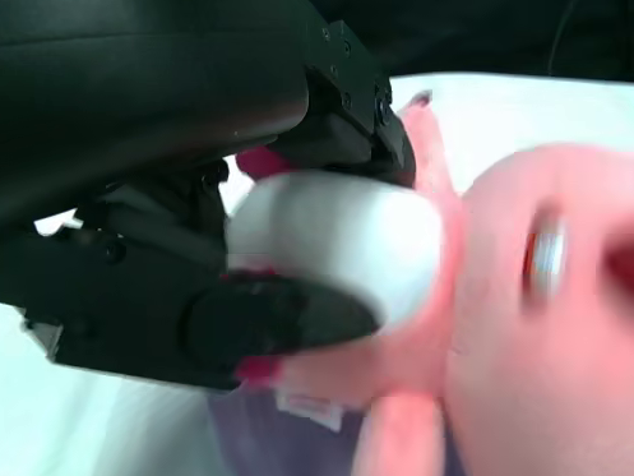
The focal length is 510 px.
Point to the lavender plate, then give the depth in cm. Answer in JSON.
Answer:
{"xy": [272, 458], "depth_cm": 20.6}

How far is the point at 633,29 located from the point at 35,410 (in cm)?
85.9

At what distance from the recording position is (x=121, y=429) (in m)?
0.213

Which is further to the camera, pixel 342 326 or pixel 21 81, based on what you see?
pixel 342 326

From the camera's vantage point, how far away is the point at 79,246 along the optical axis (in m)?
0.083

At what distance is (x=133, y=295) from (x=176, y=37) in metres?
0.045

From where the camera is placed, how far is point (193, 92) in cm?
7.0

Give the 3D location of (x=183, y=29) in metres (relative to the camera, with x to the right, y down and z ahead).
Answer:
(-0.018, -0.028, 0.068)

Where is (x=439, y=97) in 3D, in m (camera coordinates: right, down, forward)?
(0.112, -0.129, 0.467)

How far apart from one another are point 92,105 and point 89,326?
0.041 meters

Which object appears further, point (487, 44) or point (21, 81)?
point (487, 44)

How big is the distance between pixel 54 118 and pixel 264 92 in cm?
3.2

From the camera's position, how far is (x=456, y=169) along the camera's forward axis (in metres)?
0.385

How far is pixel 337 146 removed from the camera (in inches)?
4.75

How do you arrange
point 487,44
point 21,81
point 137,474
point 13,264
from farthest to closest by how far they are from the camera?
1. point 487,44
2. point 137,474
3. point 13,264
4. point 21,81

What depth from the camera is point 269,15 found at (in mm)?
82

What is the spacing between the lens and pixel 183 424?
218 mm

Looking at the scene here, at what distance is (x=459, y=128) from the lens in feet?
1.412
